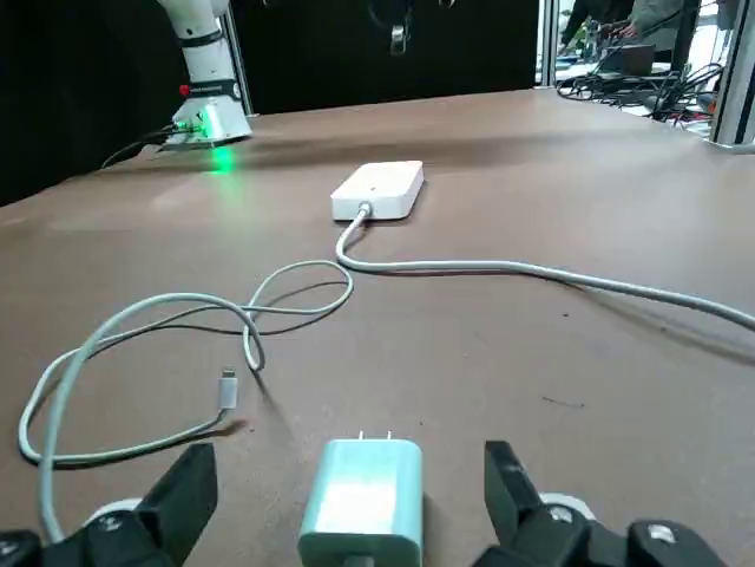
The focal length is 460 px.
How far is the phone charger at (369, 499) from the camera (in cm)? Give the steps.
Physical size ≈ 4.2 cm
Opposite edges: (308, 499), (422, 499)
Size in pixels = 422 - 308 = 114 px
Distance = focal length × physical size / size in pixels = 460 × 4.2 / 114 = 16.9 cm
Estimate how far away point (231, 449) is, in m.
0.225
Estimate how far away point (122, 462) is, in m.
0.224
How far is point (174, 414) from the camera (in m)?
0.253
